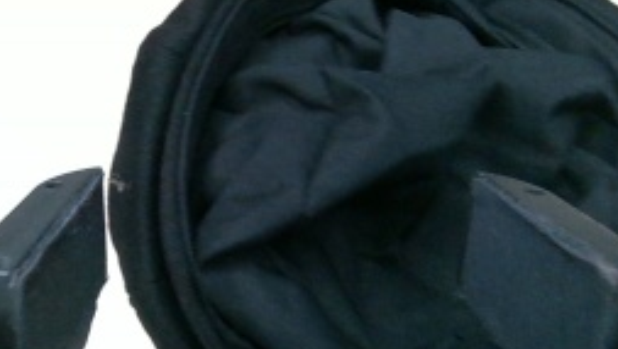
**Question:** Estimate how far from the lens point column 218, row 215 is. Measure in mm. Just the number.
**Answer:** 150

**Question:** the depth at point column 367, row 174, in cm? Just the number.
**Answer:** 15.3

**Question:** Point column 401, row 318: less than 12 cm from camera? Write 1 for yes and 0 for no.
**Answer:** 0

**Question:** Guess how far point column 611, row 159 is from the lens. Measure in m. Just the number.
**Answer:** 0.208

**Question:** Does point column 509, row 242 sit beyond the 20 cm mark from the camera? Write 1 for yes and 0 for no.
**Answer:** 0

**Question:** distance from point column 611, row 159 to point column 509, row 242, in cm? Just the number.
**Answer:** 13.9

